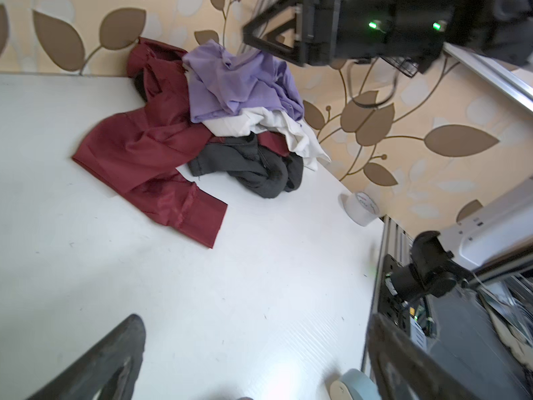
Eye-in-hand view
[request] Operator question: is the black garment at <267, 172> to the gripper's left in this view? Return a boolean.
[reply] False
[request] The lavender garment at <232, 84> sits on which side of the fingers, left or right?
[reply] Left.
[request] Does the TCP fall short of the cloth at <132, 152> after 60 cm along its heading? Return a boolean.
[reply] False
[request] How far left or right of the fingertips is the cloth at <132, 152>?
[reply] 20.2 cm left.
